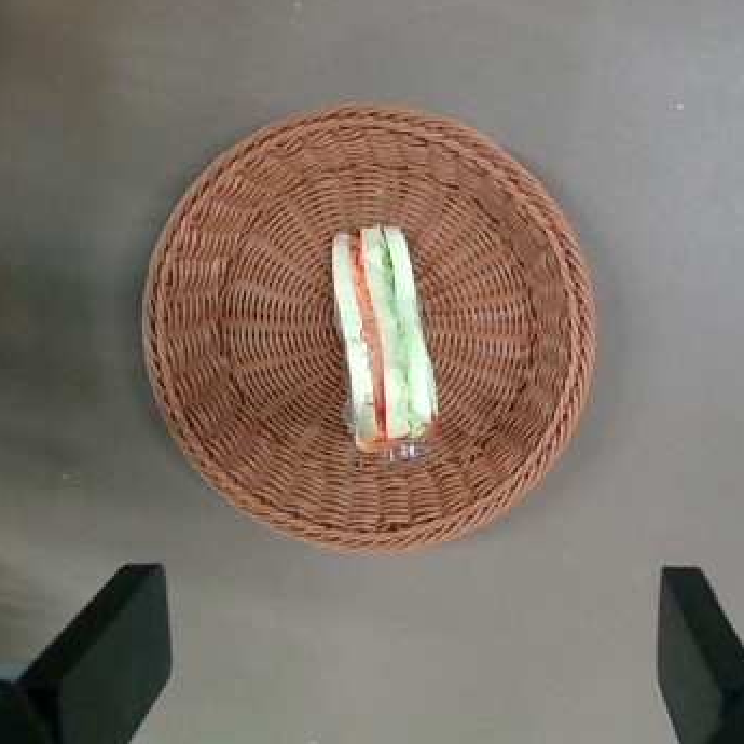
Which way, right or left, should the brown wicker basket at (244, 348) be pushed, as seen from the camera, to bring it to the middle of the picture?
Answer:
right
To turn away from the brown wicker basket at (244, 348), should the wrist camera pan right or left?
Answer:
right
